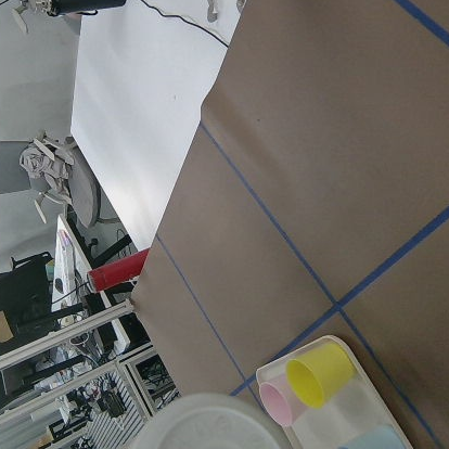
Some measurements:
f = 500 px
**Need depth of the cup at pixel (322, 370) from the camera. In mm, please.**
717

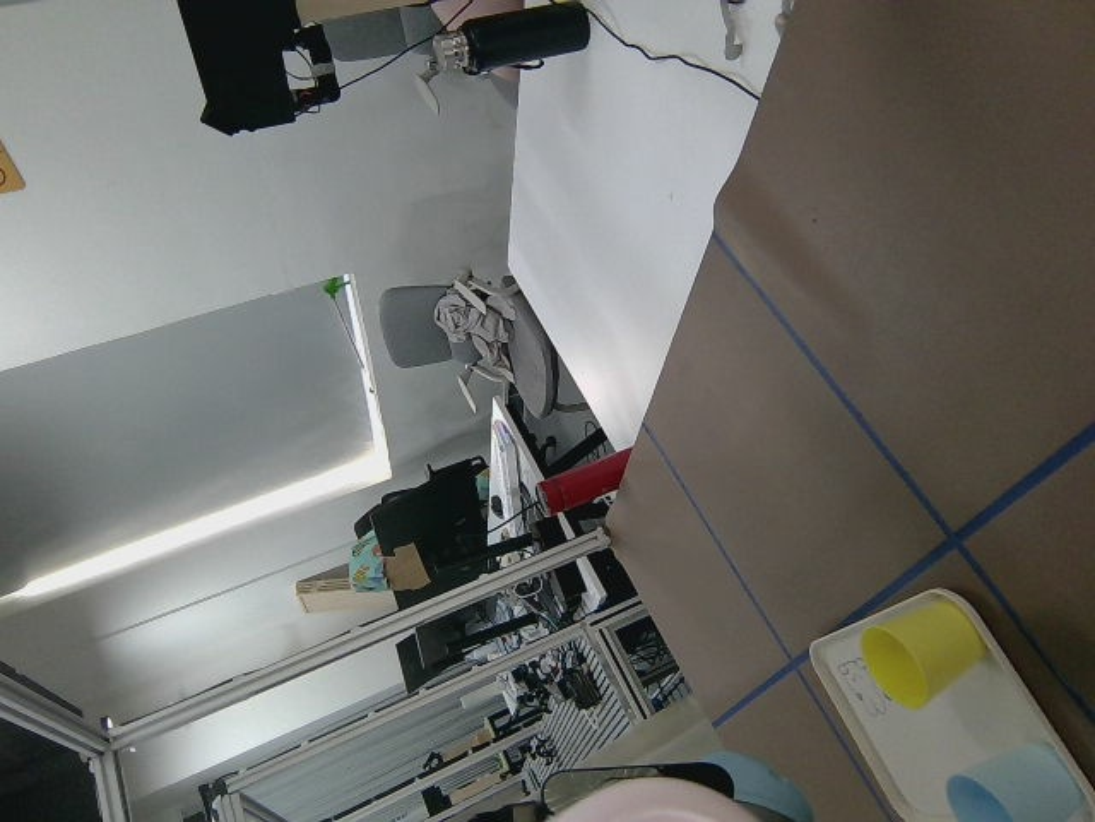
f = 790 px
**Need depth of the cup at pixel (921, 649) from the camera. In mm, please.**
657

